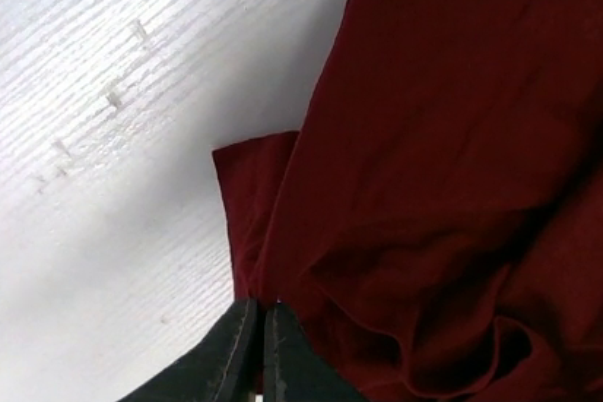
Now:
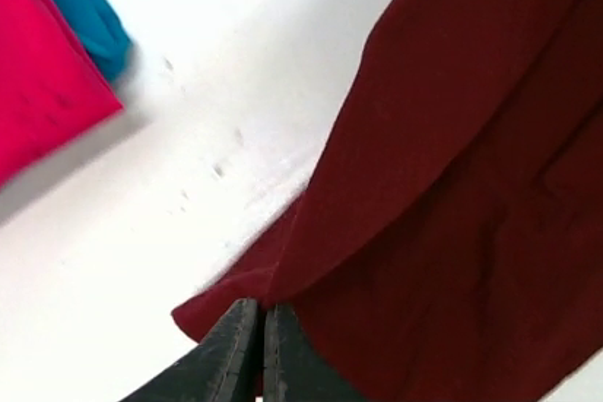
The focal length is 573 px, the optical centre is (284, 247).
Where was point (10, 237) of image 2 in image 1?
out of view
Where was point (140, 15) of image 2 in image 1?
out of view
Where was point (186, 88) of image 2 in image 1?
out of view
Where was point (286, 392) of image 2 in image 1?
on the gripper
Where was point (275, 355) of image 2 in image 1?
on the gripper
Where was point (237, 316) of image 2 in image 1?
on the gripper
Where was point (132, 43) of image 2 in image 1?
out of view
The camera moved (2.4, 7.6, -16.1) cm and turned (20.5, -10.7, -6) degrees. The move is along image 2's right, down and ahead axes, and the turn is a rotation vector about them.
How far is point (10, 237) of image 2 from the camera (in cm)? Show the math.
Same point in image 1: out of view, so can't triangulate
Depth ≈ 42.4 cm
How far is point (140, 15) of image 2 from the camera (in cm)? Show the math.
Same point in image 1: out of view, so can't triangulate
Depth ≈ 41.4 cm
